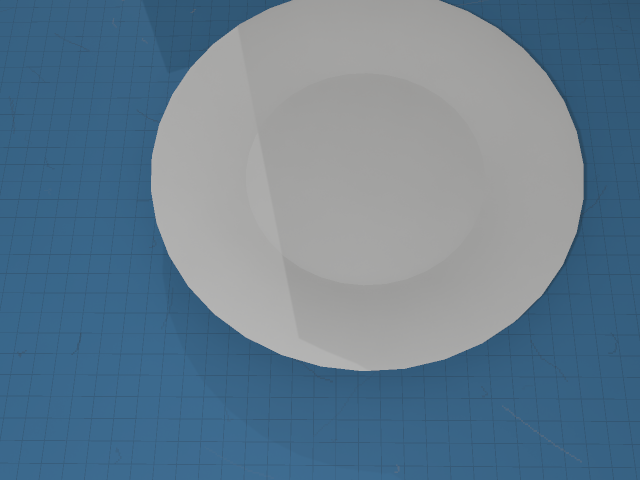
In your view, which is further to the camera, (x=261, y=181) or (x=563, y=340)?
(x=261, y=181)

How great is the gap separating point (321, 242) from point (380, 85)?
0.093 meters

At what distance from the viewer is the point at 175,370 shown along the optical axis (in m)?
0.384

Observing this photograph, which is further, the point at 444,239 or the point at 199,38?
the point at 199,38

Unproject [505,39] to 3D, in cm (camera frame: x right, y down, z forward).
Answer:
(9.4, -10.2, 43.2)

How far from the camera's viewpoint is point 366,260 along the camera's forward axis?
0.399 meters

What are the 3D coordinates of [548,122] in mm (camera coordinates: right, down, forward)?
(111, -57, 414)

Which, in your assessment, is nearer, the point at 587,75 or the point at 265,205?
the point at 265,205

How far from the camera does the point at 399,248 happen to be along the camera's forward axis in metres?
0.401

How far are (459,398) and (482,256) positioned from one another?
0.217 ft

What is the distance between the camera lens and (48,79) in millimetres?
449

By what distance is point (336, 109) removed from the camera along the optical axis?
17.04 inches

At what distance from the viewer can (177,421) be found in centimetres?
37.5

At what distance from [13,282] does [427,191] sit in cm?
20.2

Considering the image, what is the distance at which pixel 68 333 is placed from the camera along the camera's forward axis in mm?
392

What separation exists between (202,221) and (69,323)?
0.253 feet

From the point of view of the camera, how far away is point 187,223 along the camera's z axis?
39.8 centimetres
